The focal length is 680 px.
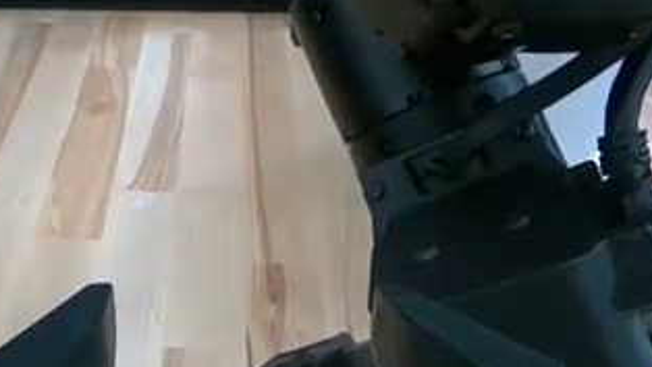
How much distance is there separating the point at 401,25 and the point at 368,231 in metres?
0.272

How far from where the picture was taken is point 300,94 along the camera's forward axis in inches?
21.80

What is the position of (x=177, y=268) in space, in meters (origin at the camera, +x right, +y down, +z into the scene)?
(-0.087, 0.050, 0.387)

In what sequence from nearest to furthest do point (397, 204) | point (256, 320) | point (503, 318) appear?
point (503, 318), point (397, 204), point (256, 320)

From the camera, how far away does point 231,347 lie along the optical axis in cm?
34.9

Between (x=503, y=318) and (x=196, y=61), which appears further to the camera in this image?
(x=196, y=61)

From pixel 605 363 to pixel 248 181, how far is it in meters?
0.337

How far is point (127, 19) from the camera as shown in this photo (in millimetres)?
628

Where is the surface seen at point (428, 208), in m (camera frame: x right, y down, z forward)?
(0.025, 0.006, 0.178)

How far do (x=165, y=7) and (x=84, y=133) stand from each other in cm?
21.9

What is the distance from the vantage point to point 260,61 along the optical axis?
0.591 metres

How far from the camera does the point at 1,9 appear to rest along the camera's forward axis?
62.3 cm

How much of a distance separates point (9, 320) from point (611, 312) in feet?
0.995

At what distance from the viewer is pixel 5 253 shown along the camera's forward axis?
14.81 inches

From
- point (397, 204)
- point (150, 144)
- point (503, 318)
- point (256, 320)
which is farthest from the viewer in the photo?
point (150, 144)

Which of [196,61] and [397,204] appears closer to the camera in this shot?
[397,204]

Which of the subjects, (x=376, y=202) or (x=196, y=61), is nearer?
(x=376, y=202)

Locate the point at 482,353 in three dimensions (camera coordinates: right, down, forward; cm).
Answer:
(1.8, 2.0, 8.5)

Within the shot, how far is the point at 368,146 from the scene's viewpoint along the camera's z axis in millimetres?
197

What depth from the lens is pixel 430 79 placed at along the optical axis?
7.45 inches

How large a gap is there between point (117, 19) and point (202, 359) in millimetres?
403

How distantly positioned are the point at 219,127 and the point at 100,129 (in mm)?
89

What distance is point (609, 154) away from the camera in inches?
6.12
